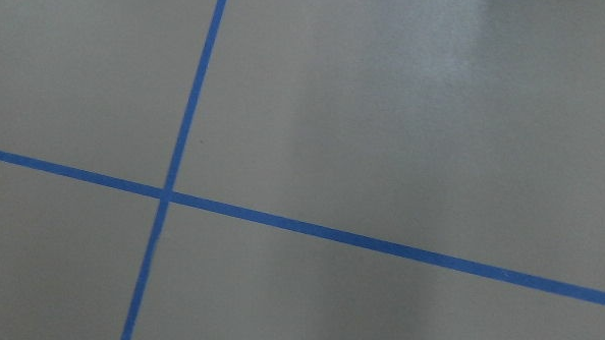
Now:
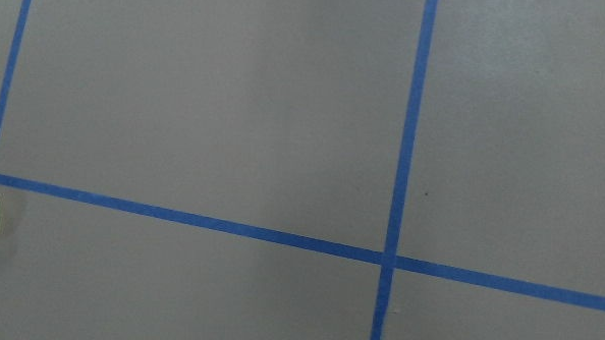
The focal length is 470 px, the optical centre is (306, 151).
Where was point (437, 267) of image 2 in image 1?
[174, 195]
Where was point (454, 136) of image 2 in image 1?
[201, 90]
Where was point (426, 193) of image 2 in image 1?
[173, 135]
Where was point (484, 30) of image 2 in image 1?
[233, 7]
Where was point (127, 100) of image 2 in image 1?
out of view
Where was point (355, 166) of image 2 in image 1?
[123, 112]
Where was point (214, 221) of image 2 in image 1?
[9, 155]
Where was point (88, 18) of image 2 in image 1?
out of view
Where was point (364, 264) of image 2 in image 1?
[119, 191]
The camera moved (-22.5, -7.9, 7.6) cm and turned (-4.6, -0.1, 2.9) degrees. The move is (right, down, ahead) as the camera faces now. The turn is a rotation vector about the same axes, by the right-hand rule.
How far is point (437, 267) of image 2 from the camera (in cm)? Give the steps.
Same point in image 1: (174, 195)
Lens distortion: small
With the camera's turn undone = (174, 195) rotated by (4.6, 0.1, -2.9) degrees = (177, 164)
Disparity in x = 177 − 437 = -260 px
Pixels from centre = 177 − 306 = -129 px
Depth = (focal length × move right − pixels from centre × move ahead) / disparity = (470 × (-22.5) − (-129) × 7.6) / (-260) = (-10575 − (-980.4)) / (-260) = -9594.6 / (-260) = 36.9 cm
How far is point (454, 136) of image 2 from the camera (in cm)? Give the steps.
Same point in image 1: (201, 90)
Lens distortion: small
With the camera's turn undone = (201, 90) rotated by (4.6, 0.1, -2.9) degrees = (197, 57)
Disparity in x = 197 − 454 = -257 px
Pixels from centre = 197 − 306 = -109 px
Depth = (focal length × move right − pixels from centre × move ahead) / disparity = (470 × (-22.5) − (-109) × 7.6) / (-257) = (-10575 − (-828.4)) / (-257) = -9746.6 / (-257) = 37.9 cm
